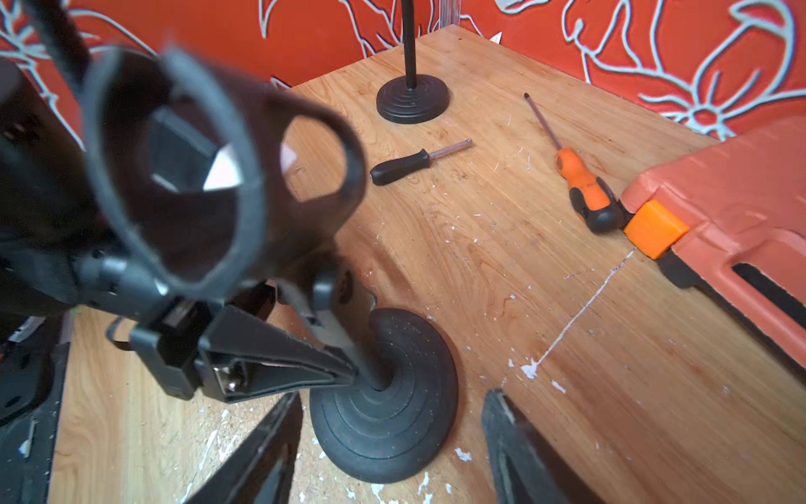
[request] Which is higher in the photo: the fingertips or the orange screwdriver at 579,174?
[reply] The orange screwdriver at 579,174
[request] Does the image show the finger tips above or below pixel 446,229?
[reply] Below
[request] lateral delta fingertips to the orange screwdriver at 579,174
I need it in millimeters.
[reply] Right by 192 mm
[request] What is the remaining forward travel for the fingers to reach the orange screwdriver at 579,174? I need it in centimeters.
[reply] 23.4 cm
